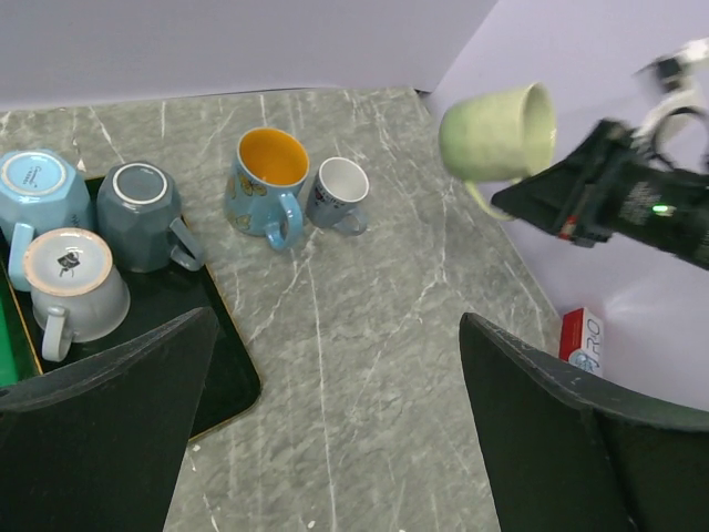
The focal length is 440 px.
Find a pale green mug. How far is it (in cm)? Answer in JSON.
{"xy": [495, 135], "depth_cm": 38.4}
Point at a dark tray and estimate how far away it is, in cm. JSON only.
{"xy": [173, 290], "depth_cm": 49.2}
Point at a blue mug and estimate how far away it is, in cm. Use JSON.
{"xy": [45, 198], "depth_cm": 37.3}
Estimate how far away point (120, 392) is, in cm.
9.0
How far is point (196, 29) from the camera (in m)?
0.539
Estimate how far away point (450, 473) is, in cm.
53.3
